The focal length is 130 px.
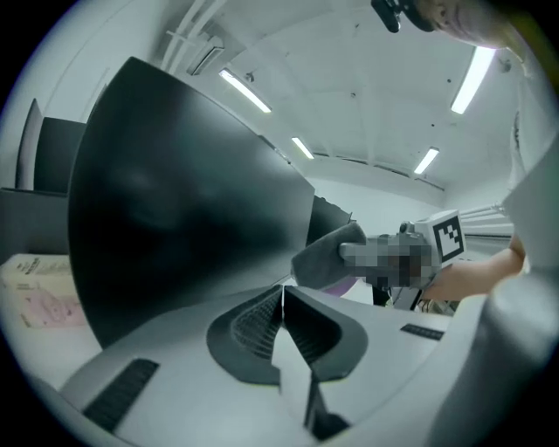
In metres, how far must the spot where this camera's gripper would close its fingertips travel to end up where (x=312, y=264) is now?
0.09

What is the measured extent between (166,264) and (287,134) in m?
4.58

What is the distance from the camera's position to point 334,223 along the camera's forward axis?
0.80 metres

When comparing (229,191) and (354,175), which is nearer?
(229,191)

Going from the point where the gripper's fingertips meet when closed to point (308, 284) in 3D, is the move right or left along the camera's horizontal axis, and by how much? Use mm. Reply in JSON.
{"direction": "right", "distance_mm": 32}

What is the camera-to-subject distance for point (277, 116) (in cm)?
314.2

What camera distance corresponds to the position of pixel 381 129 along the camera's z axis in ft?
7.23

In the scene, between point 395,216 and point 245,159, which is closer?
point 245,159

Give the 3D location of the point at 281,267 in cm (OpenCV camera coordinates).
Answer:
(0.0, 12.8, 35.8)

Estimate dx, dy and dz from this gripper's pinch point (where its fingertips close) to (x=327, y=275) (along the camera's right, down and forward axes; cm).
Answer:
(6.0, 2.5, 7.0)

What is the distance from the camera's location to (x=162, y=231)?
0.11 metres

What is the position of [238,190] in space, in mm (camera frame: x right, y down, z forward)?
(-65, -48, 192)

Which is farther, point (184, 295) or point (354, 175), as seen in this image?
point (354, 175)

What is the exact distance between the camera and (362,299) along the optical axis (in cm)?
57.7

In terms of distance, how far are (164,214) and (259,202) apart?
154 millimetres

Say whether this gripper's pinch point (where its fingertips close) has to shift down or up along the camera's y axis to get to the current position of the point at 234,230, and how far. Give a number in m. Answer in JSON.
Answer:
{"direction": "up", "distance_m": 0.041}

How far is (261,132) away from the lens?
3006mm

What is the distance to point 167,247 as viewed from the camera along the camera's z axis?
4.56 inches

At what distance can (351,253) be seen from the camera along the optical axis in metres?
0.17

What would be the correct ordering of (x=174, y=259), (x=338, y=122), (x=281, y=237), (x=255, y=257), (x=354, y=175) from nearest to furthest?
1. (x=174, y=259)
2. (x=255, y=257)
3. (x=281, y=237)
4. (x=338, y=122)
5. (x=354, y=175)

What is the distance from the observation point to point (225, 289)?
0.642 ft

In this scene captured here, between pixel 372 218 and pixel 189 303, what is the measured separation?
432.8cm

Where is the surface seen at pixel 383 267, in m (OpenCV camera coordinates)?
(0.135, 0.061, 0.146)

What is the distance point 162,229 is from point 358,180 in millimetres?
4667

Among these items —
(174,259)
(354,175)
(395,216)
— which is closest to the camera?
(174,259)

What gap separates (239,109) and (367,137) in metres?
3.15

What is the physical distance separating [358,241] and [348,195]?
4.21 metres
